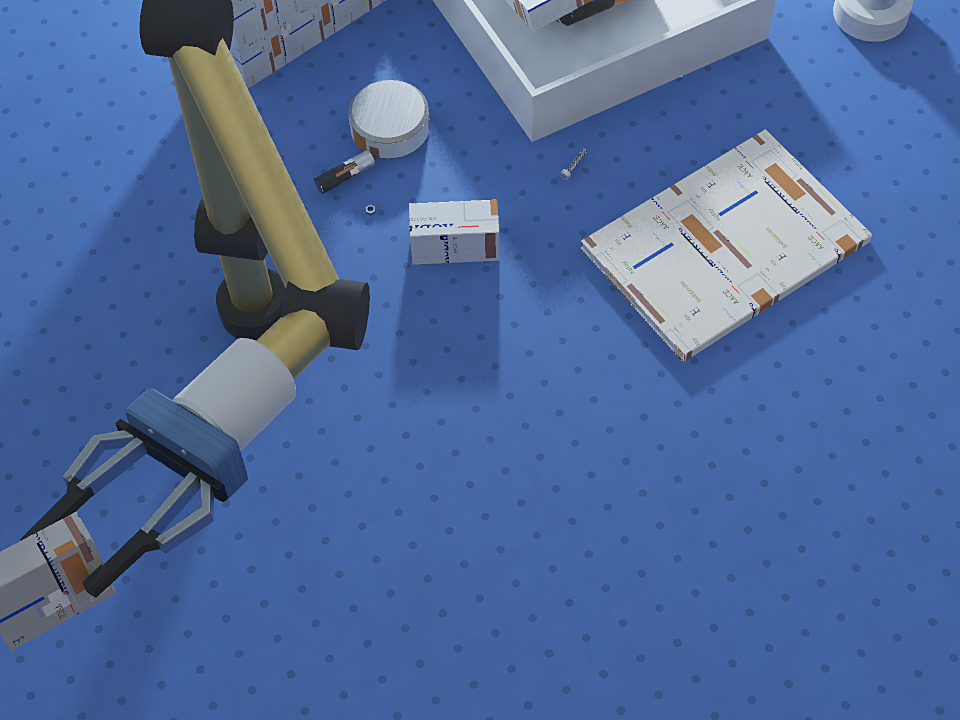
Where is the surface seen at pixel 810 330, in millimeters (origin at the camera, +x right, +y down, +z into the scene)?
(328, -29, 1591)

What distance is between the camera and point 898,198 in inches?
65.76

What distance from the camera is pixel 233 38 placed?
1695 millimetres

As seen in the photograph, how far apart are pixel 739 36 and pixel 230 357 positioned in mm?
797

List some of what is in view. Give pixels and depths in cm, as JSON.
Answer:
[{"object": "box", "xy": [454, 232], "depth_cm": 159.6}, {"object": "book", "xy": [724, 244], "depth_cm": 162.9}]

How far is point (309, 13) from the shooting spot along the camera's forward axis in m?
1.743

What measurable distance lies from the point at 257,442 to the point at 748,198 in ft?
1.841

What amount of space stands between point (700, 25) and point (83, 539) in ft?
2.996

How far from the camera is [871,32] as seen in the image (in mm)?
1761

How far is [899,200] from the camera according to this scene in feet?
5.476

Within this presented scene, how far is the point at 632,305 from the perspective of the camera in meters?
1.609

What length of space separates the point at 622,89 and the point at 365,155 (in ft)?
0.936

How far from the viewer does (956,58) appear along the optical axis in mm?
1764

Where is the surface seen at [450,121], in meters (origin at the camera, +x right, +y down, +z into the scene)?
(-0.032, -0.257, 1.732)

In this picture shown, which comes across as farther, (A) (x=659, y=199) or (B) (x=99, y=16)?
(B) (x=99, y=16)

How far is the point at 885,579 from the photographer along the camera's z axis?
145.7cm

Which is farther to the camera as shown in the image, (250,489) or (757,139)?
(757,139)
